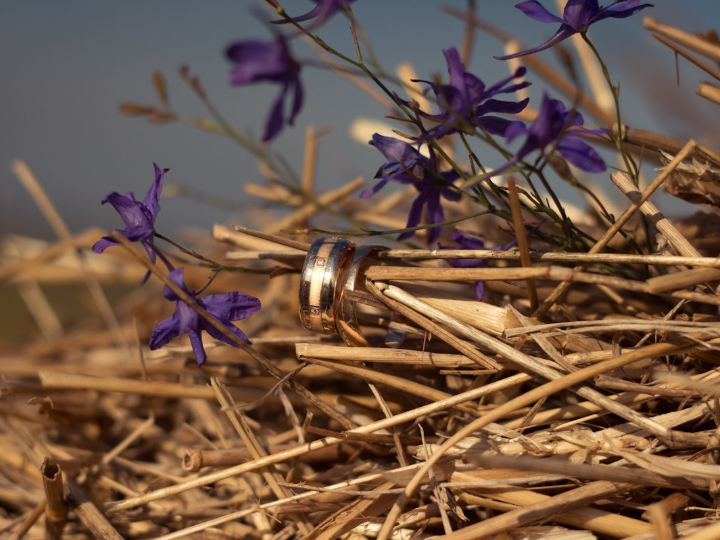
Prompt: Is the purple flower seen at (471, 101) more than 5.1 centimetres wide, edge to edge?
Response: no

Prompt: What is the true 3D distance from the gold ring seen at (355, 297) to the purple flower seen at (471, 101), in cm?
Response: roughly 4.9 centimetres

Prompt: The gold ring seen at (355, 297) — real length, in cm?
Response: roughly 2.2 centimetres

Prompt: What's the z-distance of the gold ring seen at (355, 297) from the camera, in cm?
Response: roughly 15.3 centimetres

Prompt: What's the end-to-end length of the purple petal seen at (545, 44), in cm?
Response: roughly 1.7 centimetres

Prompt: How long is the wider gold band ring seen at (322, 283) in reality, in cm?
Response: roughly 2.1 centimetres

